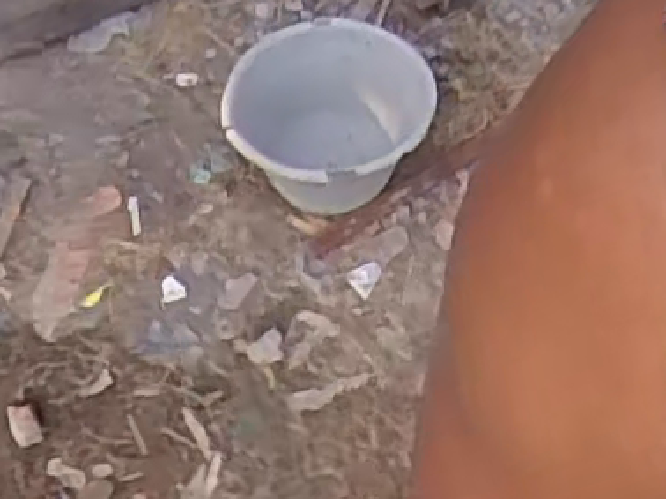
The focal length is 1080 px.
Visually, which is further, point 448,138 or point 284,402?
point 448,138

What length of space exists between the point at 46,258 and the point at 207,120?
1.166 feet

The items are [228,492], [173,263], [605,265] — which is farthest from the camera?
[173,263]

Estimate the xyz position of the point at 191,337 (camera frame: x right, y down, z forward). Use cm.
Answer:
(-21.3, 13.2, 160.9)

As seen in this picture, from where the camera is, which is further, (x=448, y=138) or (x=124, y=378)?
(x=448, y=138)

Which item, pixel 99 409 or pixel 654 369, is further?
pixel 99 409

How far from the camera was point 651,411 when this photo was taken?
24.9 cm

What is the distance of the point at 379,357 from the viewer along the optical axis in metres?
1.596

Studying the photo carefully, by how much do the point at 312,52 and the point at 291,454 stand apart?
588 millimetres

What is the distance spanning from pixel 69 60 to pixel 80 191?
0.865ft

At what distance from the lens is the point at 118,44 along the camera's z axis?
6.042ft

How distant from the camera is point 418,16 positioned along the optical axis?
1.853 meters

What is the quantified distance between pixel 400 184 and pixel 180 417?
505mm

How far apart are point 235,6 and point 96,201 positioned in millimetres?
466

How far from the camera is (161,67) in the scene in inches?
69.83

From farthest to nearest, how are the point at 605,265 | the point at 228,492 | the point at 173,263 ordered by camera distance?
the point at 173,263 > the point at 228,492 > the point at 605,265

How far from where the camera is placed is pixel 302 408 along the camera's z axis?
5.115 feet

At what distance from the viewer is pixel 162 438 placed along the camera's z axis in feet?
5.064

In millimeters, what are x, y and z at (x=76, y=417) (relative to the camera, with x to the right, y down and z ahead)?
(-372, 243, 1545)

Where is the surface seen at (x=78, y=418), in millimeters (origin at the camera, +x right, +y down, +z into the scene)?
(-369, 246, 1545)

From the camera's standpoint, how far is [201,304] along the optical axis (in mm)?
1628

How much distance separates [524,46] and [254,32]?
1.549 feet

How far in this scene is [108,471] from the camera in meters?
1.516
